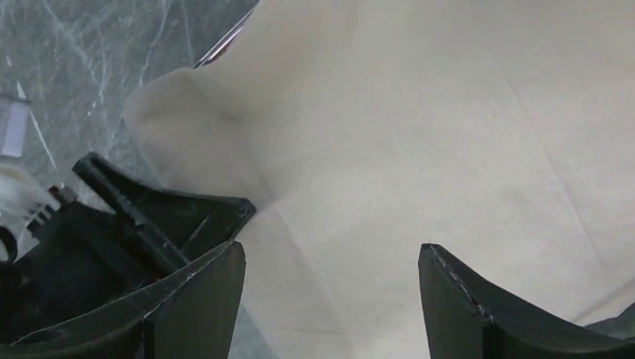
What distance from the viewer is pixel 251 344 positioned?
0.44 m

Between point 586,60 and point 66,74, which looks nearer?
point 586,60

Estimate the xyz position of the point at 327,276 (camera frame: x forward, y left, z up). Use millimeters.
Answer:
(332, -7, -70)

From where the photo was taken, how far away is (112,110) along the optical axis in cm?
46.9

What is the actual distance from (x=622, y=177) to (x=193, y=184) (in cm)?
28.9

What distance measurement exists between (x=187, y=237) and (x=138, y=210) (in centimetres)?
3.6

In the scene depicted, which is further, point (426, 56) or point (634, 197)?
point (426, 56)

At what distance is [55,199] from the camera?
11.16 inches

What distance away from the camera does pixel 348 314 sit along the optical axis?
0.32m

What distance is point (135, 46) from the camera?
17.81 inches

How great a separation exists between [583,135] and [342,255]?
177mm

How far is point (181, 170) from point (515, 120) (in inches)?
9.48

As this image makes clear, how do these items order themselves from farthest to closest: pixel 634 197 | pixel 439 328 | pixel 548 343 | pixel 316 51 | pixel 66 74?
1. pixel 66 74
2. pixel 316 51
3. pixel 634 197
4. pixel 439 328
5. pixel 548 343

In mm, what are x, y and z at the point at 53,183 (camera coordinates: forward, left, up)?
(506, 276, -4)

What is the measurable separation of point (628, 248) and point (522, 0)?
0.17 meters

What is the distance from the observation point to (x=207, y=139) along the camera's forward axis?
0.35 m

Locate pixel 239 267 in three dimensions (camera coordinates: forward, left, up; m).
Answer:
(0.147, 0.024, -0.028)

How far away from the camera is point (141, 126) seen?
360 mm

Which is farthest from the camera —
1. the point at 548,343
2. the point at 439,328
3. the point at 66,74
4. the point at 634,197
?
the point at 66,74

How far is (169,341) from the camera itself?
9.0cm

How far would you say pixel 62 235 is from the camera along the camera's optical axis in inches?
10.86

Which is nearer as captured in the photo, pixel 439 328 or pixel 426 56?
pixel 439 328

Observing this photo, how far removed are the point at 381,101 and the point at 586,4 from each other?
0.461 feet
